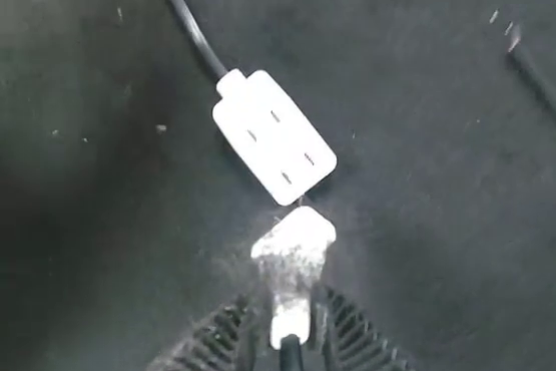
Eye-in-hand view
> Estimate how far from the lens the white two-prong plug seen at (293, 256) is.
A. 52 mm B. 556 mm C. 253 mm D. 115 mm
D.
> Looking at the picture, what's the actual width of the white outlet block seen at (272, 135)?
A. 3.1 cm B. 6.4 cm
A.
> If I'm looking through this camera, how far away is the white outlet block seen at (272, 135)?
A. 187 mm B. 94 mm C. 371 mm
A.
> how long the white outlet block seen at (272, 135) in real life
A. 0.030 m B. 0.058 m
B.
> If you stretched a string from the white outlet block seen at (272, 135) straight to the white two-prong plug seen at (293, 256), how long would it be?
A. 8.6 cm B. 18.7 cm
A.
